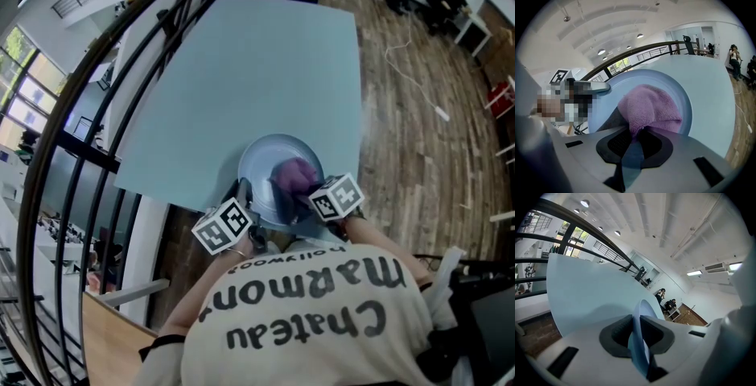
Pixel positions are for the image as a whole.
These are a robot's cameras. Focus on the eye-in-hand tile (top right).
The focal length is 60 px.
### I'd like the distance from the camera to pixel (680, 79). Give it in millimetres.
About 159 mm.

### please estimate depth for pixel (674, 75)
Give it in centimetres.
It's about 18.5 cm away.

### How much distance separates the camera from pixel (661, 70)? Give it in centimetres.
Roughly 23.8 cm from the viewpoint.

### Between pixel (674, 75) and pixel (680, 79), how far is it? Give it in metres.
Best guess: 0.035 m.

